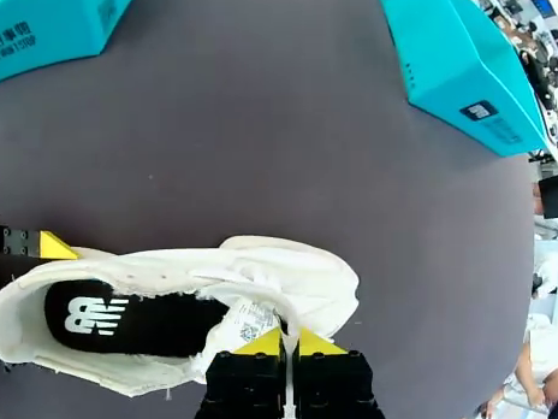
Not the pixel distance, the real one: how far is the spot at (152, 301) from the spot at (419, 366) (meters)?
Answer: Approximately 0.365 meters.
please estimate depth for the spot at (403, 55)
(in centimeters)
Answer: Approximately 31.6 centimeters.
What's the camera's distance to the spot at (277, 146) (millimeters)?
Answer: Approximately 245 millimeters.
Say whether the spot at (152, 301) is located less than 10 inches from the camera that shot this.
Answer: Yes.
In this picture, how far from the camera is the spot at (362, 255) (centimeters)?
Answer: Approximately 26.3 centimeters.
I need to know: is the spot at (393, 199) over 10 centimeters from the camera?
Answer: Yes.
